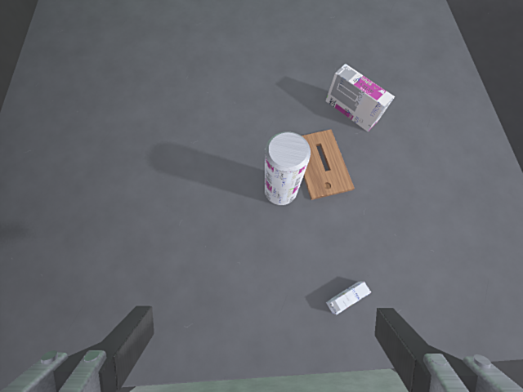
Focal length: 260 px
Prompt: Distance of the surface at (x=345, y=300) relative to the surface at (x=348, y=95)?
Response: 32.4 cm.

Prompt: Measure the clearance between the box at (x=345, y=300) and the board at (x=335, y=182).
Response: 13.7 cm.

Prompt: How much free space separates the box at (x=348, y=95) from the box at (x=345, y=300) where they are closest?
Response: 25.9 cm.

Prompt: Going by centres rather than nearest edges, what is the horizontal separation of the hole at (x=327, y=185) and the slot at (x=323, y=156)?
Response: 5.2 cm.

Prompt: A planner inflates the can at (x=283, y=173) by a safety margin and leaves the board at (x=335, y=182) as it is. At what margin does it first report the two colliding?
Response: 1.7 cm.

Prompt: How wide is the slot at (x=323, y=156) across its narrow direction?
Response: 1.0 cm.

